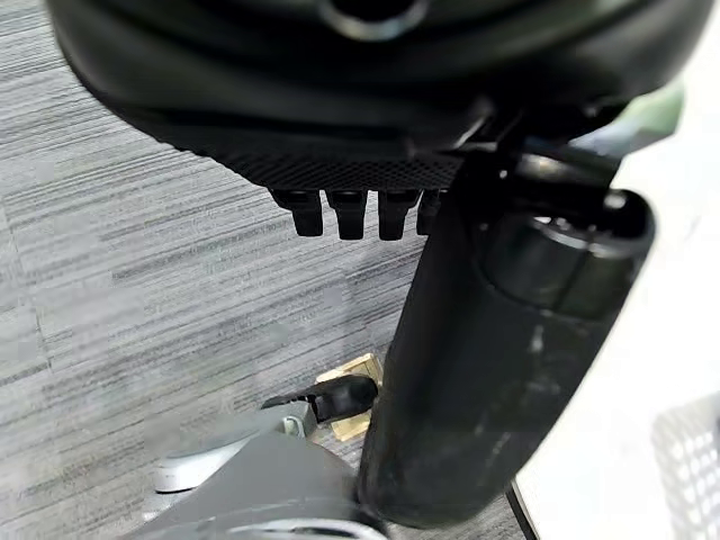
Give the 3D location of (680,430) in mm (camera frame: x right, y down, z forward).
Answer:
(229, 110, 261)

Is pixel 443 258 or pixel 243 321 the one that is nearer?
pixel 443 258

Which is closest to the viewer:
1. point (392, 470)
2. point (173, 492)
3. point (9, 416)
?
point (392, 470)

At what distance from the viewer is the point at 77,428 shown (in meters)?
0.533

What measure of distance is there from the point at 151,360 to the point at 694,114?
779 mm

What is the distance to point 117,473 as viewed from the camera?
528 millimetres

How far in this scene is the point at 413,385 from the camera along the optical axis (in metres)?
0.062

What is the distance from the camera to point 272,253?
0.629 m

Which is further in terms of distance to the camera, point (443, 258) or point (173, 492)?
point (173, 492)

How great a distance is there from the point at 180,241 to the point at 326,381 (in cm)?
36.3

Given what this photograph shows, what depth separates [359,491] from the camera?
0.261 ft

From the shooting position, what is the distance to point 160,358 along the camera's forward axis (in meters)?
0.566

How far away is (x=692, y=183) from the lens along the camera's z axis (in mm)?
311

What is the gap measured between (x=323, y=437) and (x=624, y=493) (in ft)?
1.442

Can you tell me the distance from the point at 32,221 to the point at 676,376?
91.2cm

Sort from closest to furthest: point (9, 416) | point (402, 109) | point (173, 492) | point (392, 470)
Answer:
point (402, 109) → point (392, 470) → point (173, 492) → point (9, 416)

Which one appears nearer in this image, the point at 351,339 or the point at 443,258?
the point at 443,258

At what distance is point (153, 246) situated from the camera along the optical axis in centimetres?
60.3

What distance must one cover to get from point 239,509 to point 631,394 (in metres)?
0.279

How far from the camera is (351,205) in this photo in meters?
0.134

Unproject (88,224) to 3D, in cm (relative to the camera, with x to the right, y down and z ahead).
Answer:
(-51.1, -10.8, 59.7)

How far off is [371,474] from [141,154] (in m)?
0.772

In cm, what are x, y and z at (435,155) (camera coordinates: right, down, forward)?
(1.1, -2.5, 6.5)
